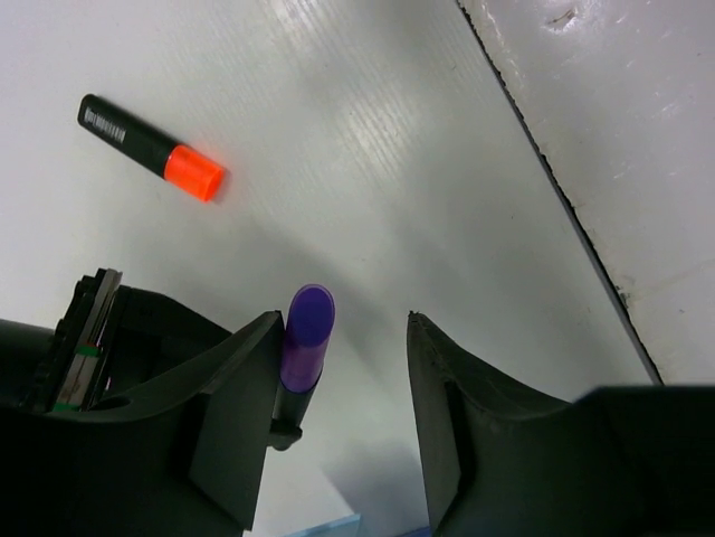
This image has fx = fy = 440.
Query: What's the camera's distance to pixel (294, 283)?
[a] 646 mm [b] 450 mm [c] 313 mm
Result: [c]
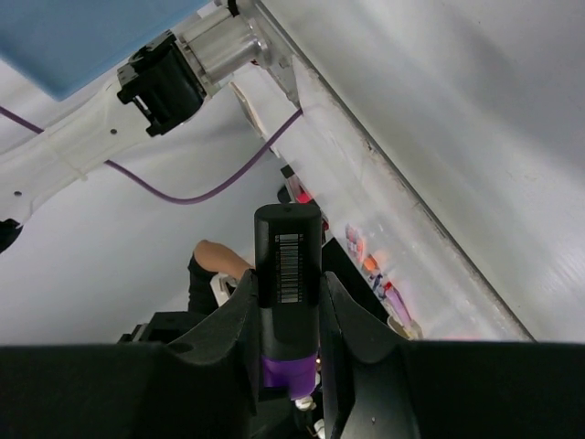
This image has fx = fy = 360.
Query: What's the camera's distance to pixel (204, 111)?
[a] 2086 mm [b] 1114 mm [c] 3909 mm
Result: [b]
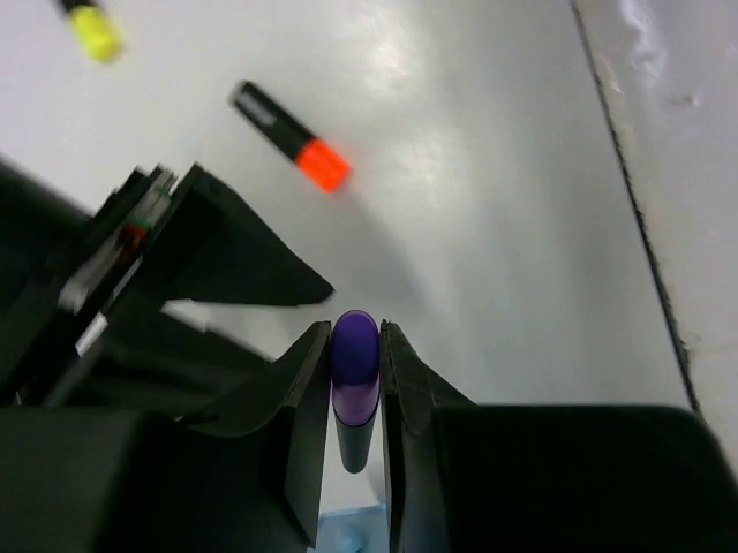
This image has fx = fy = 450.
Query: What's the camera's distance to pixel (138, 350)?
[a] 59 mm [b] 276 mm [c] 128 mm
Result: [c]
